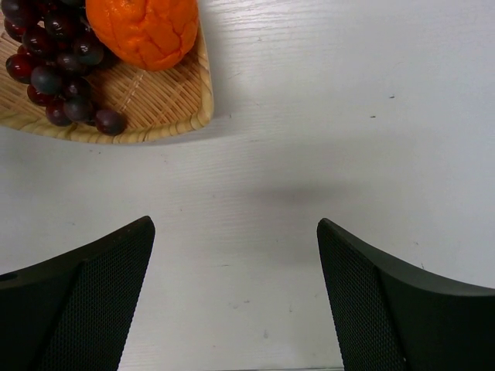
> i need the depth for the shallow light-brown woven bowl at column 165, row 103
23.7 centimeters
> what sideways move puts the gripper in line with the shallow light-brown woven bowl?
5.9 centimeters to the left
